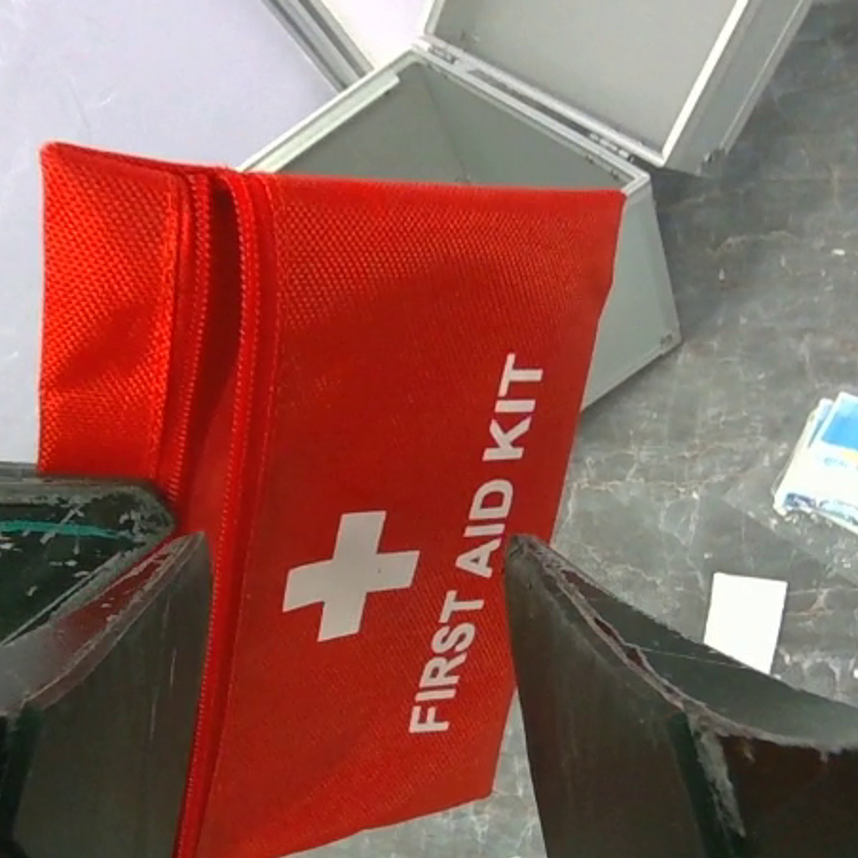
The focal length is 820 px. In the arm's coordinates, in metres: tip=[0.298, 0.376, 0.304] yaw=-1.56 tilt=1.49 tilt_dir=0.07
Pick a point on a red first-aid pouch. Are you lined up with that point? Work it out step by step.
Red first-aid pouch: at (319, 333)
Where the gripper would land if lowered straight down: (762, 803)
Error right in the image ≈ 0.002 m
Error up in the image ≈ 0.040 m
Image right, in the arm's axes = (cos(yaw), sin(yaw)) = (cos(-1.56), sin(-1.56)) = (0.011, -1.000)
Image up, in the arm's axes = (-sin(yaw), cos(yaw)) = (1.000, 0.011)
Move = error right · image right + error up · image up = 0.002 · (0.011, -1.000) + 0.040 · (1.000, 0.011) = (0.040, -0.002) m
Goal = tip + move = (0.298, 0.376) + (0.040, -0.002) = (0.338, 0.374) m
Distance to move = √(0.040² + (-0.002)²) = 0.040 m
Lined up (within 0.02 m)? 0.040 ≥ 0.02, so no
